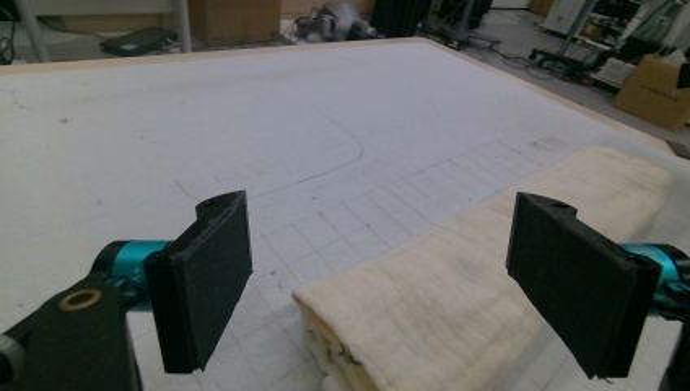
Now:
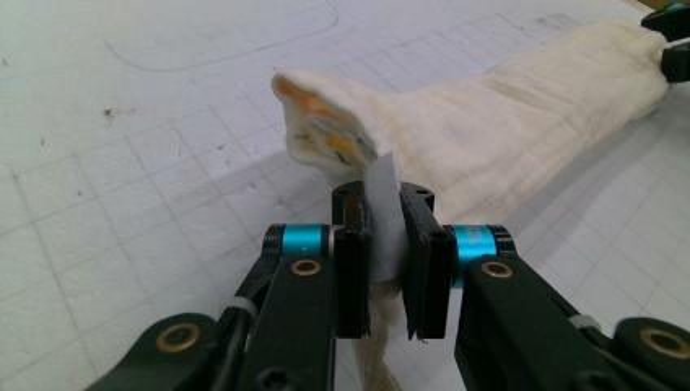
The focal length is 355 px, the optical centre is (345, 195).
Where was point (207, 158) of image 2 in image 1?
[262, 283]
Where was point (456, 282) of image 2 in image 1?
on the gripper
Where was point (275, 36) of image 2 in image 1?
[313, 170]
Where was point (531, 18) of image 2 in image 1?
[526, 143]
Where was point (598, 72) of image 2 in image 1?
[593, 195]
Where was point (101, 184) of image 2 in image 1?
hidden
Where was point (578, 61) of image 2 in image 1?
[574, 185]
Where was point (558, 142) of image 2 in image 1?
hidden
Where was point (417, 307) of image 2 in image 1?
on the gripper
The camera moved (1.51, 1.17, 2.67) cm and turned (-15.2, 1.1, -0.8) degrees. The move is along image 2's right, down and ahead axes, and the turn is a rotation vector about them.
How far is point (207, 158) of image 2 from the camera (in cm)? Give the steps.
Same point in image 1: (262, 283)
Lens distortion: small
Corrected for the turn = (262, 283) rotated by (15.2, -1.1, 0.8) degrees = (257, 186)
Shift in x = 257 − 207 = 50 px
Pixels from centre = 257 − 345 = -88 px
Depth = (focal length × move right − pixels from centre × move ahead) / shift = (355 × 1.51 − (-88) × 2.67) / 50 = (536.05 − (-234.96)) / 50 = 771.01 / 50 = 15.4 cm
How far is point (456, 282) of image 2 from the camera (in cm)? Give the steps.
Same point in image 1: it moves with the camera, so can't triangulate
Depth ≈ 7.9 cm
